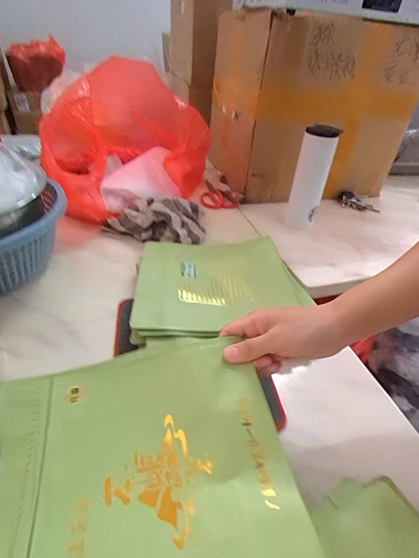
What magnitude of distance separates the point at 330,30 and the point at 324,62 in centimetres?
5.3

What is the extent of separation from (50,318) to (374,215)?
31.06 inches

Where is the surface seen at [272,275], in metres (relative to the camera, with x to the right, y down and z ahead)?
(0.104, -0.006, 0.529)

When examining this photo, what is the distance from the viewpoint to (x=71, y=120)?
0.622 meters

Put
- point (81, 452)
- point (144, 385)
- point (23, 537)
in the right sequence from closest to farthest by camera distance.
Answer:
point (23, 537) → point (81, 452) → point (144, 385)

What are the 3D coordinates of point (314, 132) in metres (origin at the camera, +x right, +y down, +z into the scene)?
(0.204, -0.283, 0.620)

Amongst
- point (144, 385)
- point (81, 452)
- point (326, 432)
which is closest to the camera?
point (81, 452)

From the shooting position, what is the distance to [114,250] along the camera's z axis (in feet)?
2.100

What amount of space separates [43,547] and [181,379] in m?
0.155

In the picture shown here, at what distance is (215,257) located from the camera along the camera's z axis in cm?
56.9

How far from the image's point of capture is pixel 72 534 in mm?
237

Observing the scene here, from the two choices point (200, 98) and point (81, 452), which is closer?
point (81, 452)

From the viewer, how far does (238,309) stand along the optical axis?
47.3 cm

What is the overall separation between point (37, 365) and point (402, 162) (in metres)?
1.197

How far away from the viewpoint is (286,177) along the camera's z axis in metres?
0.814

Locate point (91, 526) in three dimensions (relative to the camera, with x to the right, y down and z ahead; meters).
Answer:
(-0.088, 0.185, 0.242)

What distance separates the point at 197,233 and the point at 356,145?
498mm

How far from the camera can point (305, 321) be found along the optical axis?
0.307 m

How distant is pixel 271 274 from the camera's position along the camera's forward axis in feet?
1.749

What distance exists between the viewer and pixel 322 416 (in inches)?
15.47

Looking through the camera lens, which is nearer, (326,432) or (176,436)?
(176,436)

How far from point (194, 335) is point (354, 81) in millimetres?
686

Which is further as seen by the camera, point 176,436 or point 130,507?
point 176,436
